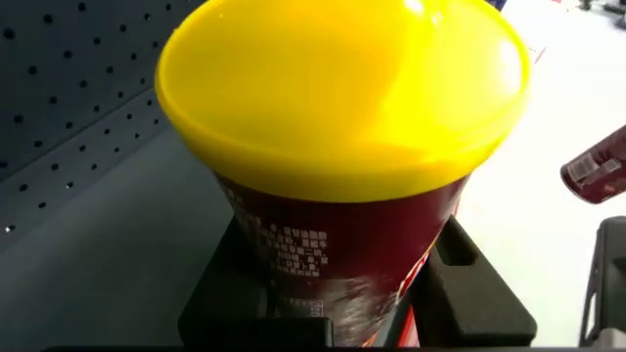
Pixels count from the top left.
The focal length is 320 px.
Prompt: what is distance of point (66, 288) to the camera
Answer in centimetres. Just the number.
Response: 24.1

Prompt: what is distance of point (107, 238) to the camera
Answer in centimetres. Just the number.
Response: 26.9

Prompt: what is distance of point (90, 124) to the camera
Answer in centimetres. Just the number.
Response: 27.7

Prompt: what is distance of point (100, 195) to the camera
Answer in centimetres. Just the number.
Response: 29.4

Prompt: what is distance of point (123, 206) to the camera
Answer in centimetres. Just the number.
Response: 28.9

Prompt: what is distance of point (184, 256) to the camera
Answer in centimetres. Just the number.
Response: 26.4

